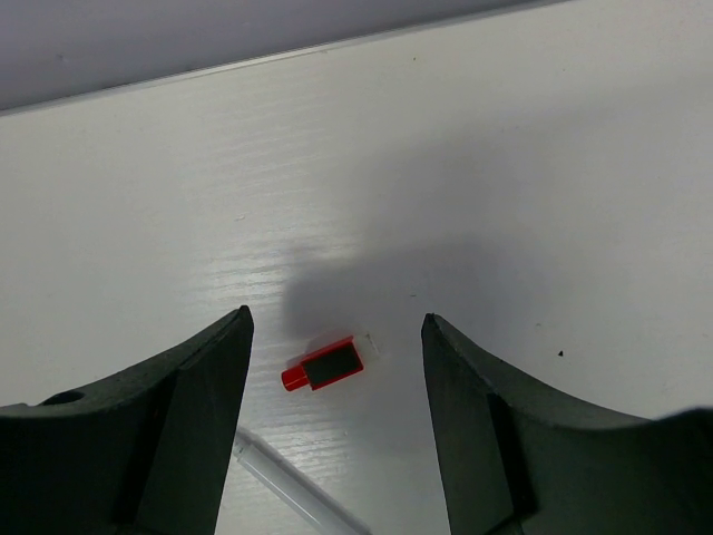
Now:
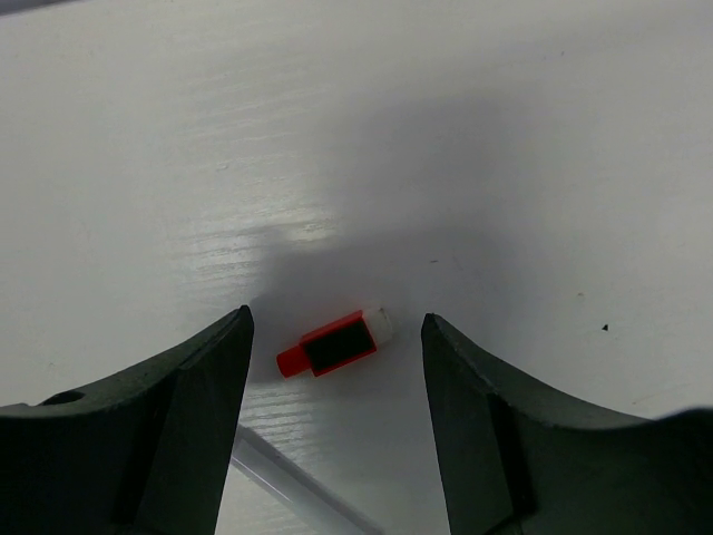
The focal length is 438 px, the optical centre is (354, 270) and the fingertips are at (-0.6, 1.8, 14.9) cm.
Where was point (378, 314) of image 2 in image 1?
[365, 340]
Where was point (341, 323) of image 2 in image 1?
[335, 346]
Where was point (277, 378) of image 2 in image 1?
[282, 392]
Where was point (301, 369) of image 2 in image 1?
[301, 384]
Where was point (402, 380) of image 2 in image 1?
[389, 393]
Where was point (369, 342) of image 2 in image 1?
[357, 362]
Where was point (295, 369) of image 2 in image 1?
[297, 384]
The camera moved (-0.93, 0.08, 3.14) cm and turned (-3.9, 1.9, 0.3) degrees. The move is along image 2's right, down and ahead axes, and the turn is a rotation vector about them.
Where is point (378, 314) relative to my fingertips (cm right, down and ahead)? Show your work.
Same point in image 1: (365, 340)
Lens distortion: small
Corrected for the turn = (365, 340) rotated by (3.9, -1.9, -0.3) degrees = (351, 310)
Shift in x = 351 - 378 = -27 px
Pixels from centre = 351 - 354 = -3 px
Depth = (focal length × move right - pixels from centre × move ahead) / shift = (438 × (-0.93) - (-3) × 3.14) / (-27) = (-407.34 - (-9.42)) / (-27) = -397.92 / (-27) = 14.7 cm
Right of the camera = (x - centre x) × depth / focal length = (378 - 354) × 14.7 / 438 = 0.8 cm
Down from the camera = (y - centre y) × depth / focal length = (314 - 270) × 14.7 / 438 = 1.5 cm
Offset = (right, down, depth) - fingertips = (0.8, 1.5, 14.7) - (-0.6, 1.8, 14.9) = (1.4, -0.3, -0.2) cm
Between the fingers? yes
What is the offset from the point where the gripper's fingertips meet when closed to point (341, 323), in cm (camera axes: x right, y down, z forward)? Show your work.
Same point in image 1: (335, 346)
Lens distortion: small
Corrected for the turn = (335, 346) rotated by (3.9, -1.9, -0.3) degrees = (321, 316)
Shift in x = 321 - 341 = -20 px
Pixels from centre = 321 - 354 = -33 px
Depth = (focal length × move right - pixels from centre × move ahead) / shift = (438 × (-0.93) - (-33) × 3.14) / (-20) = (-407.34 - (-103.62)) / (-20) = -303.72 / (-20) = 15.2 cm
Right of the camera = (x - centre x) × depth / focal length = (341 - 354) × 15.2 / 438 = -0.5 cm
Down from the camera = (y - centre y) × depth / focal length = (323 - 270) × 15.2 / 438 = 1.8 cm
Offset = (right, down, depth) - fingertips = (-0.5, 1.8, 15.2) - (-0.6, 1.8, 14.9) = (0.1, 0.0, 0.3) cm
Between the fingers? yes
